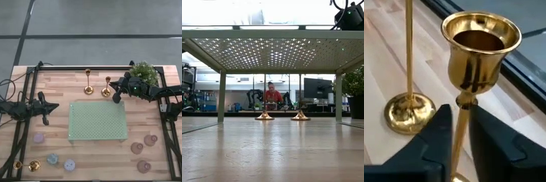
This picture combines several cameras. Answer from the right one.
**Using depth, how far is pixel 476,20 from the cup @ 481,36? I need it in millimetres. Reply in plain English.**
In the real scene, pixel 476,20 and the cup @ 481,36 are separated by 8 millimetres, point to point.

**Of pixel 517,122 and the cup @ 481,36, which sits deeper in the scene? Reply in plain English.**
Measured from the camera, the farther of pixel 517,122 and the cup @ 481,36 is pixel 517,122.

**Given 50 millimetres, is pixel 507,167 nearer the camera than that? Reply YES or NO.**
NO

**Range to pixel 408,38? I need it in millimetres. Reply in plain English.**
Measured from the camera, pixel 408,38 is 224 millimetres away.

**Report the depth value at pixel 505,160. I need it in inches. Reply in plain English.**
The camera sees pixel 505,160 at a depth of 2.5 inches.

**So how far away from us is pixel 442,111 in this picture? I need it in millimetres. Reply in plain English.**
The depth of pixel 442,111 is 96 millimetres.

